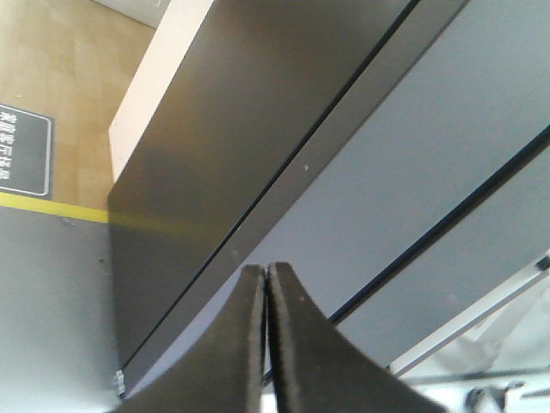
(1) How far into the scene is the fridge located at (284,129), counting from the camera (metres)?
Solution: The fridge located at (284,129) sits about 0.760 m away.
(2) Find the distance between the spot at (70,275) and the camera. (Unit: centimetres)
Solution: It's about 123.7 cm away.
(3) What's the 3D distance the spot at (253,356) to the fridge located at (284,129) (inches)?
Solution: 27.6 in or so.
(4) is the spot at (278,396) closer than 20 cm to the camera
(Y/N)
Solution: Y.
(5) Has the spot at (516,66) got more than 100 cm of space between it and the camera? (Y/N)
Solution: N.
